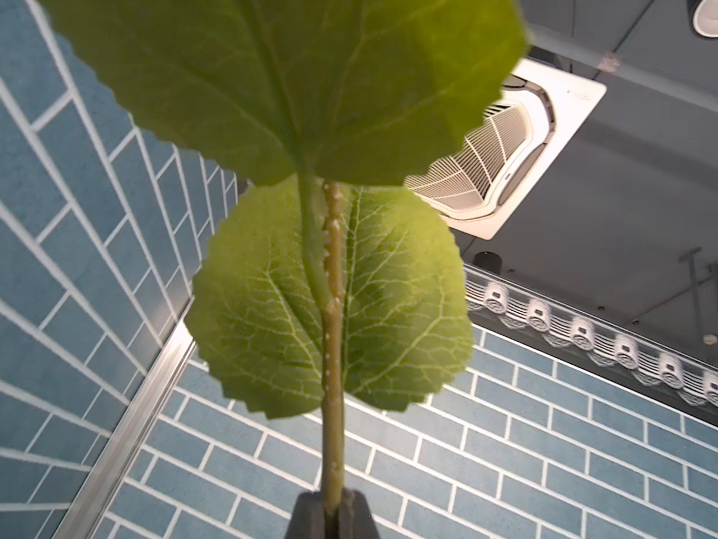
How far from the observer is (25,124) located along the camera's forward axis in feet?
0.74

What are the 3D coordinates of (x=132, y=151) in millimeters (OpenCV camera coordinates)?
(-202, -98, 335)

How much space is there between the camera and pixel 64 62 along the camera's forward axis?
24.0cm

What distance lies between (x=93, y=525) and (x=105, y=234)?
36.4cm

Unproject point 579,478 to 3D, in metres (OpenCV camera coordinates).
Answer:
(0.327, 0.292, 0.614)

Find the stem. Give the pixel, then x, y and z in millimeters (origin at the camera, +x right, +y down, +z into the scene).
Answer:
(331,445), at (-7, 37, 88)

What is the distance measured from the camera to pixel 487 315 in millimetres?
709

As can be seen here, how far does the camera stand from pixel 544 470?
2.001 feet

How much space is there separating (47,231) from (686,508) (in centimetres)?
87.7

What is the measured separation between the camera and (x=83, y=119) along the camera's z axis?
270mm

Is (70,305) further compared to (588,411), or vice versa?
(588,411)

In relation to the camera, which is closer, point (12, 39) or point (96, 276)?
point (12, 39)

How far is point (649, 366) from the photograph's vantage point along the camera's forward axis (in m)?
0.73

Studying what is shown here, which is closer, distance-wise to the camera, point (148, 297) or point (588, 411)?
point (148, 297)

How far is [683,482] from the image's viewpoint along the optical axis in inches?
25.41

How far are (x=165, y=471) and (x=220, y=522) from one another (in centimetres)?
9.8

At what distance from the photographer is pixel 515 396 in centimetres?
65.2

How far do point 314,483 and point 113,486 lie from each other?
0.26 m
